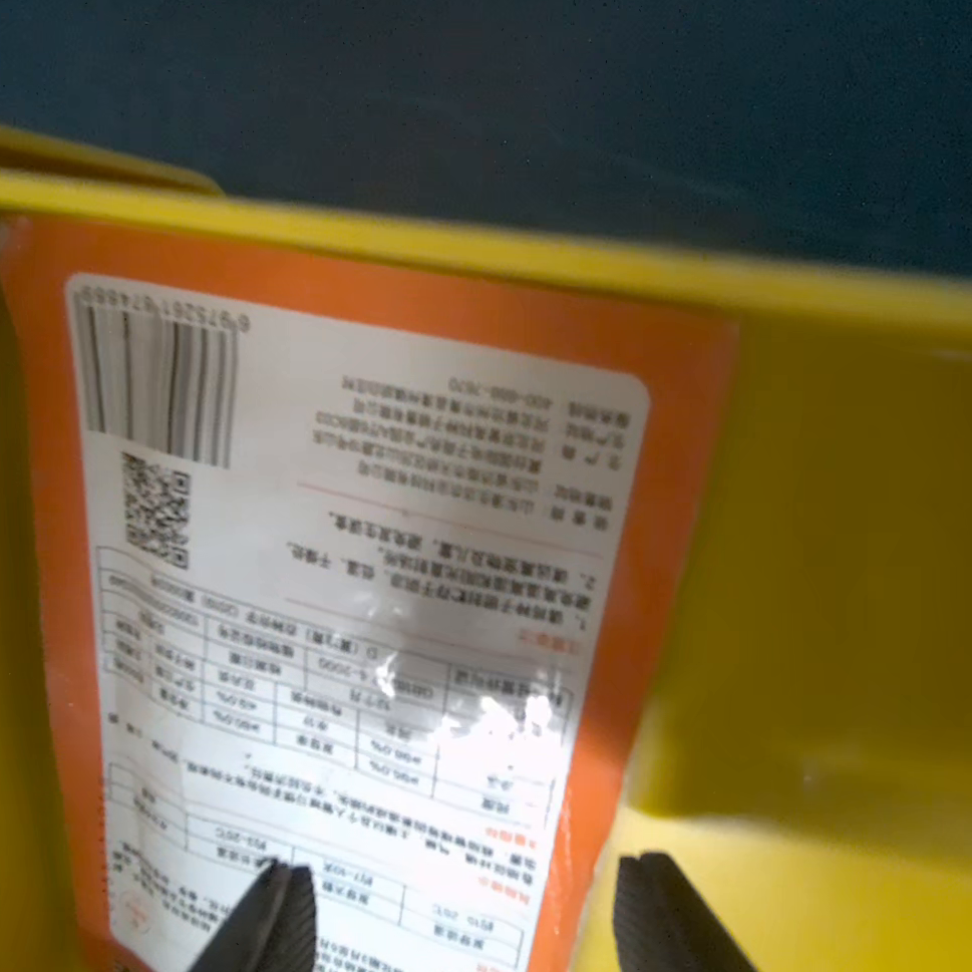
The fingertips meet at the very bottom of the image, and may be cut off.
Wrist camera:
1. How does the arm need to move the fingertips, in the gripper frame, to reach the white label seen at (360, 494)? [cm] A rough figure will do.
left by 2 cm, up by 5 cm and forward by 2 cm
